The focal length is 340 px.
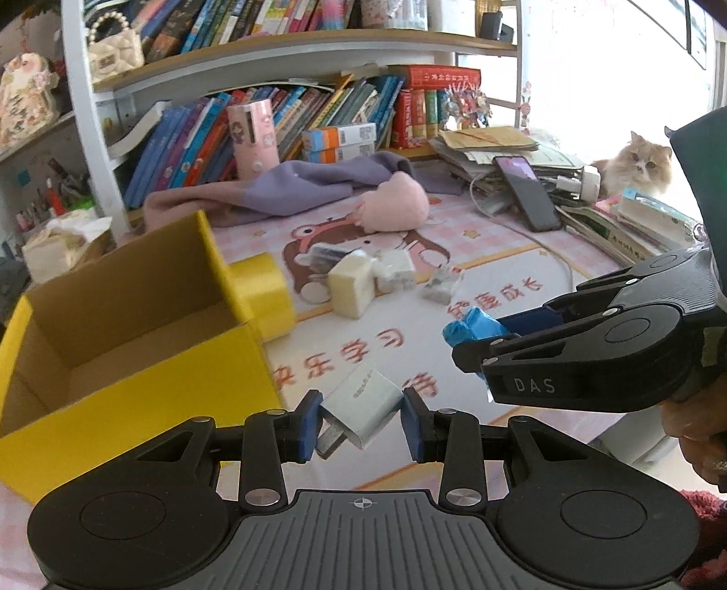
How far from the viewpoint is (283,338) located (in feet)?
1.093

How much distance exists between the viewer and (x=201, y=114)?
21.91 inches

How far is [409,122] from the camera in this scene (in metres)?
0.730

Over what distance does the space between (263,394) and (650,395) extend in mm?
204

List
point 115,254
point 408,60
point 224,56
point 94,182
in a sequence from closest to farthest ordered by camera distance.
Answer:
point 115,254 < point 94,182 < point 224,56 < point 408,60

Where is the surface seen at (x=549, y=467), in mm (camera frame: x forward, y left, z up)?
(62, -42, -39)

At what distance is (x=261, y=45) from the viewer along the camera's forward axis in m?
0.492

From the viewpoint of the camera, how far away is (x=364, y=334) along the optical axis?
33.3cm

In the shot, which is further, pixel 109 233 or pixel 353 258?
pixel 109 233

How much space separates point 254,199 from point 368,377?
1.526 ft

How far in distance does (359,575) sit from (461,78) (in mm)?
935

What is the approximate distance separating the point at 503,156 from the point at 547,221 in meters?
0.146

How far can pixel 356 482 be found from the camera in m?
0.214

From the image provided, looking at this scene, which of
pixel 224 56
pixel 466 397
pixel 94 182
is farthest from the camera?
pixel 224 56

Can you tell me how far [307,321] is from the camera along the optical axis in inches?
13.86

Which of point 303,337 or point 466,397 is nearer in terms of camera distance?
point 466,397

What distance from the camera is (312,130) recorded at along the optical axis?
61.4 centimetres

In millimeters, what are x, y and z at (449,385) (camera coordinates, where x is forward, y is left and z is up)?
(277, -73, -76)

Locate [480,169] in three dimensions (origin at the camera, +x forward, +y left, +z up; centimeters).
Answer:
(56.5, -20.9, 22.9)

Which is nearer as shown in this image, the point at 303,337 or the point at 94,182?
the point at 303,337

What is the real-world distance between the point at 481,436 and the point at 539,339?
6.6 cm

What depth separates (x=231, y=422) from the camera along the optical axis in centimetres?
20.6

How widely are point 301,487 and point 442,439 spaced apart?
0.542ft
